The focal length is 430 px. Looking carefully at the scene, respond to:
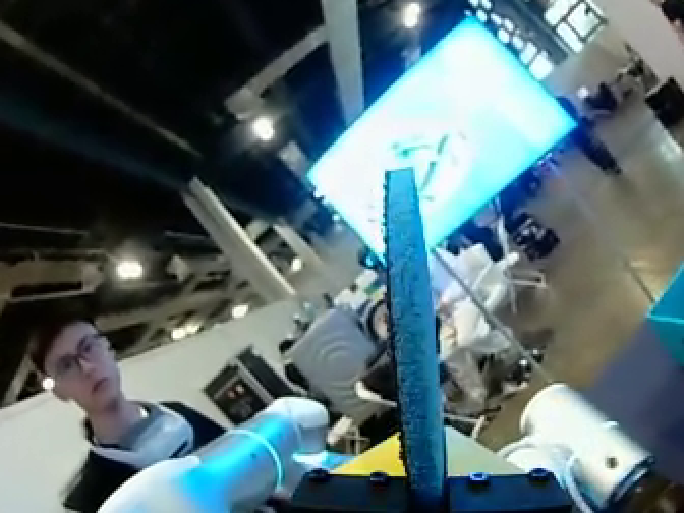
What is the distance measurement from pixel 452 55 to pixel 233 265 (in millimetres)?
5541

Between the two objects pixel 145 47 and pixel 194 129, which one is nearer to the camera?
pixel 145 47

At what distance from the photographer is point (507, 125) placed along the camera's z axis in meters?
1.568

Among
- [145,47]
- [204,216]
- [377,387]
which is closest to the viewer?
[377,387]

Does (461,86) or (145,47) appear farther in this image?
(145,47)

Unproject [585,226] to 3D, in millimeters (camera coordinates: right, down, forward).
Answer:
(2687, -355, 4227)

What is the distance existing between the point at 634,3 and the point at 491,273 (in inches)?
193.20

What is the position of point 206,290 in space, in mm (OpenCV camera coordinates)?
(-2260, 529, 6858)

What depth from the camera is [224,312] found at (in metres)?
6.848

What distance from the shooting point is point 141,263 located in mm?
5811

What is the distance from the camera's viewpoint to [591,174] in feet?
18.356

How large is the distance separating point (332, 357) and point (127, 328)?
4.056m

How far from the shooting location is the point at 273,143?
21.567ft

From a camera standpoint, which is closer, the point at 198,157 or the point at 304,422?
the point at 304,422

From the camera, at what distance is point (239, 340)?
6.135m

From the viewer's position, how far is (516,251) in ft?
13.995

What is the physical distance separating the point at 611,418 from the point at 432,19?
7161 millimetres

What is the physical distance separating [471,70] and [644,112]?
566.5cm

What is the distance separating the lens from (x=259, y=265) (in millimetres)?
6436

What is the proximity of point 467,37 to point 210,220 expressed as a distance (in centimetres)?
532.7

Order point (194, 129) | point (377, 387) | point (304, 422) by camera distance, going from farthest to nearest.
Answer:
1. point (194, 129)
2. point (377, 387)
3. point (304, 422)

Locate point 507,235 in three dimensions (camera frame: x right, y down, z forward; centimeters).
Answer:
(193.2, -26.2, 476.0)

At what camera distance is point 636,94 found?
5267mm
